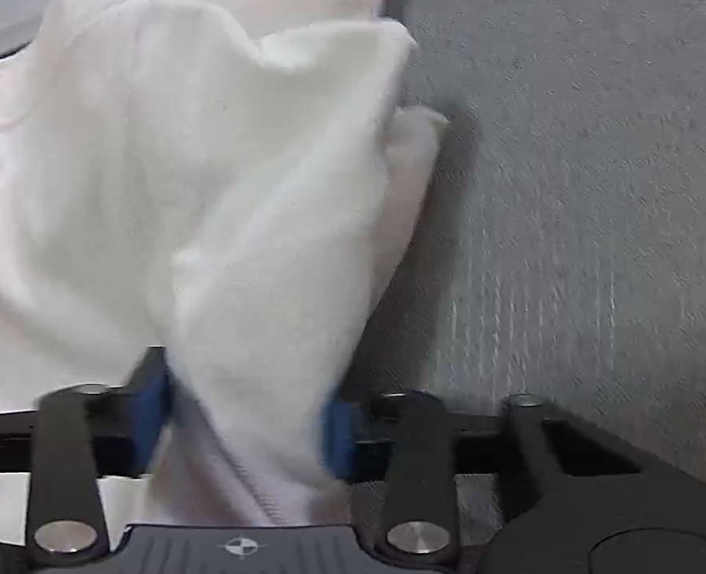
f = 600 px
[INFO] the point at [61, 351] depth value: 152 millimeters
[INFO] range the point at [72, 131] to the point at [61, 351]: 62 millimeters
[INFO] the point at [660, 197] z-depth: 155 millimeters
